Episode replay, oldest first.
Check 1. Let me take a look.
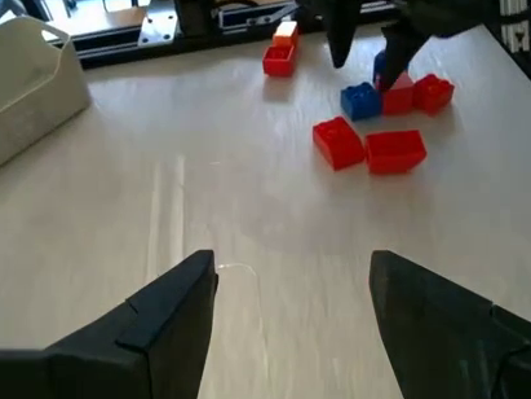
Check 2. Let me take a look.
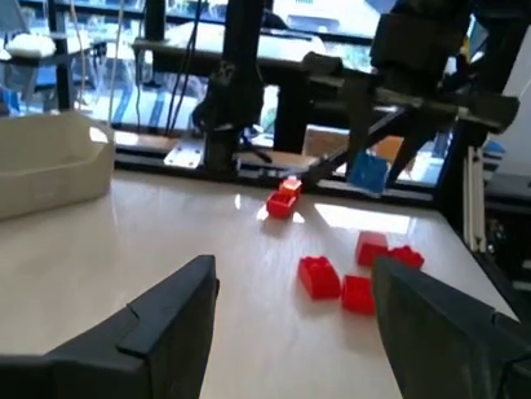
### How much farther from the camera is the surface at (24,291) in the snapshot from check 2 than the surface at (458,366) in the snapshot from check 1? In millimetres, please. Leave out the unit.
312

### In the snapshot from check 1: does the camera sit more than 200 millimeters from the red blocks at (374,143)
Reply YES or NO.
YES

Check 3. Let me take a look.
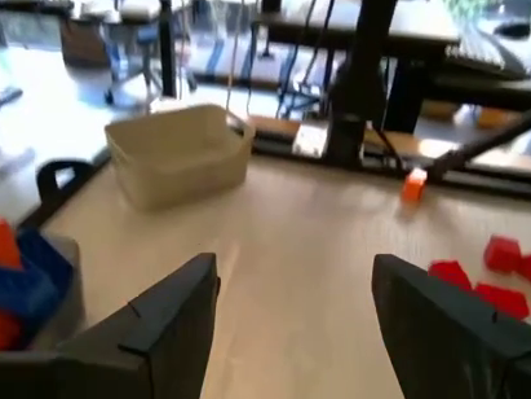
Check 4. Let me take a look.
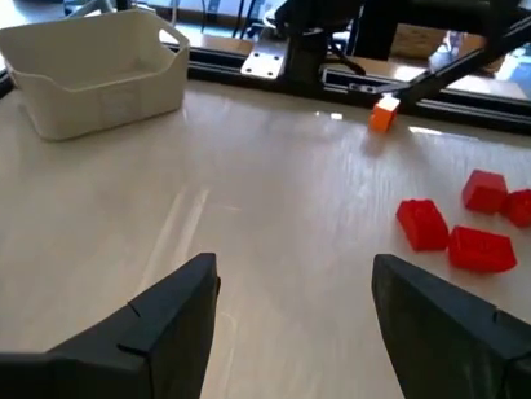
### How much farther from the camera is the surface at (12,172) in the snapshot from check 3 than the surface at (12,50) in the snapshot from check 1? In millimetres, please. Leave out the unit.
1656

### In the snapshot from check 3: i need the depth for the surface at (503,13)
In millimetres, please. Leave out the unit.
3090

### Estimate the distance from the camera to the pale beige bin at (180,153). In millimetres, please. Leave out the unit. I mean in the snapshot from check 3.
680

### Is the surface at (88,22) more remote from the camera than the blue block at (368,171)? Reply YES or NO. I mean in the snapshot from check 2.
YES

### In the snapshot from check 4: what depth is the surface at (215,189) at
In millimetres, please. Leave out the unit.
416

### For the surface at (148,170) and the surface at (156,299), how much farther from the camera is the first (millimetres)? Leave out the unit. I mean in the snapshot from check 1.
346

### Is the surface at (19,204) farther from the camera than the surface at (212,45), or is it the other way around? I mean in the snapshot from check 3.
surface at (212,45)

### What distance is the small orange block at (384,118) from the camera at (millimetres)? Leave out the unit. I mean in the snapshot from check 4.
523

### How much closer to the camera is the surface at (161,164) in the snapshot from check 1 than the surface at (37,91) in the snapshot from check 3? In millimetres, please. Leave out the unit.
2659

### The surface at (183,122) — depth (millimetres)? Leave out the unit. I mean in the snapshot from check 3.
663

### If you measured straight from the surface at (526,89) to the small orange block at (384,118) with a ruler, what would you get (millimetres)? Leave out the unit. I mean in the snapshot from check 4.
284

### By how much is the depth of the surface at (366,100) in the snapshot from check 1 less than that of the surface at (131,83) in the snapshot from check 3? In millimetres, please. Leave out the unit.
2863

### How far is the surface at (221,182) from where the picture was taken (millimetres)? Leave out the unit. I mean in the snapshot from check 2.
654

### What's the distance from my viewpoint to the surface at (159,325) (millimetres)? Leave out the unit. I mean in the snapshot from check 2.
68

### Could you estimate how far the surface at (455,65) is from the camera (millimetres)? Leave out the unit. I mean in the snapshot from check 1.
478

